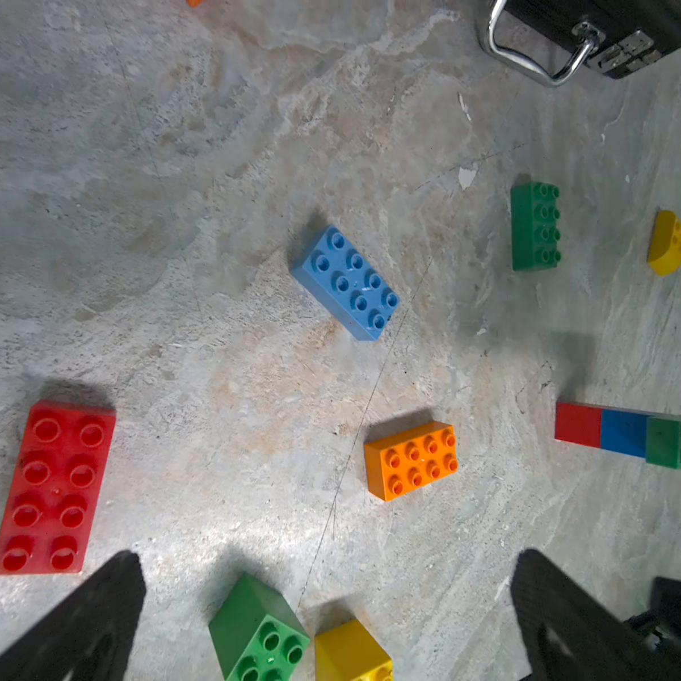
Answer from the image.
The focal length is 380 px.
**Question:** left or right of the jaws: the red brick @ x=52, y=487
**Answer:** left

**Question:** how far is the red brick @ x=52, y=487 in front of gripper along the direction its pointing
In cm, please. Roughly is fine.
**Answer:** 5

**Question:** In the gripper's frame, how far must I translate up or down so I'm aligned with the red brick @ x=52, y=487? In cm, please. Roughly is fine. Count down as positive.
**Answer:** 3

